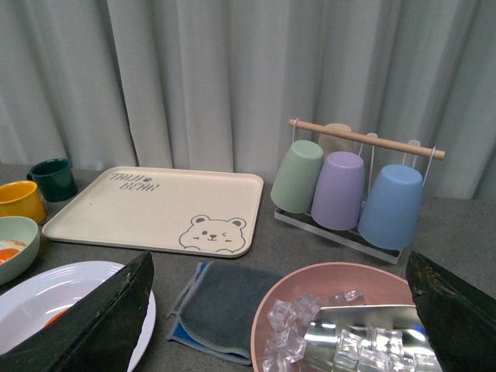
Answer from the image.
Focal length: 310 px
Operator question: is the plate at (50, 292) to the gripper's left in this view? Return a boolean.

True

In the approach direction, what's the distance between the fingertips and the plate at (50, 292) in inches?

8.2

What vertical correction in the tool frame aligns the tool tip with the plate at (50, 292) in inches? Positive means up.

-10.0

